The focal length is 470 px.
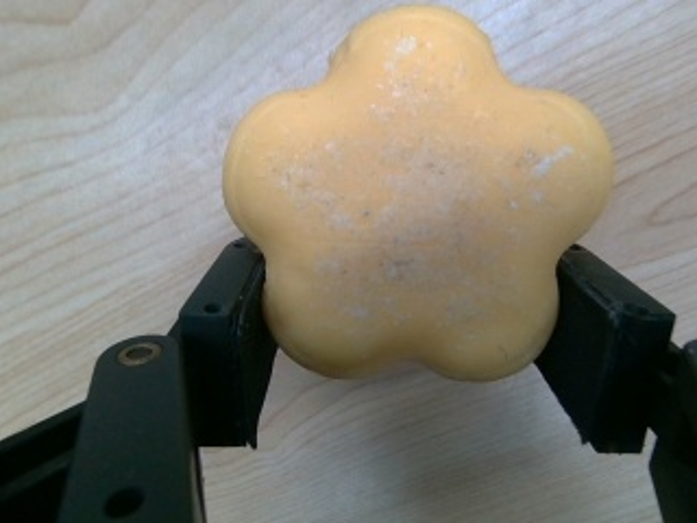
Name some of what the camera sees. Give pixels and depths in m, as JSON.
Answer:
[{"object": "soap", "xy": [414, 197], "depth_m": 0.075}]

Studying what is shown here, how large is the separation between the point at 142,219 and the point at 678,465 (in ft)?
0.442

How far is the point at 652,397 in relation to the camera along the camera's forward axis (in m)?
0.073

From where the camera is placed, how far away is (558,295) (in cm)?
8.5

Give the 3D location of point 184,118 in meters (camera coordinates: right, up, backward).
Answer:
(-0.046, 0.040, -0.132)

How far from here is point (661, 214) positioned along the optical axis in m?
0.123

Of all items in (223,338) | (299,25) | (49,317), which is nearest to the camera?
(223,338)

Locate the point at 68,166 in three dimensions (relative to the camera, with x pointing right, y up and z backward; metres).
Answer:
(-0.081, 0.028, -0.137)

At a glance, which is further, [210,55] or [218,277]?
[210,55]

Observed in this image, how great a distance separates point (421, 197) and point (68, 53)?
117 mm

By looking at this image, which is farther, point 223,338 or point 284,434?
point 284,434

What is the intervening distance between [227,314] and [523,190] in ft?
0.164

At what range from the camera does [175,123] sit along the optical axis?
13.2cm

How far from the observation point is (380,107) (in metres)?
0.074

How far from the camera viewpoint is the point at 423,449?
5.48 inches

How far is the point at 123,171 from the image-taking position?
0.445ft

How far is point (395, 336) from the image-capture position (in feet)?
0.263

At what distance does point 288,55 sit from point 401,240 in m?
0.076
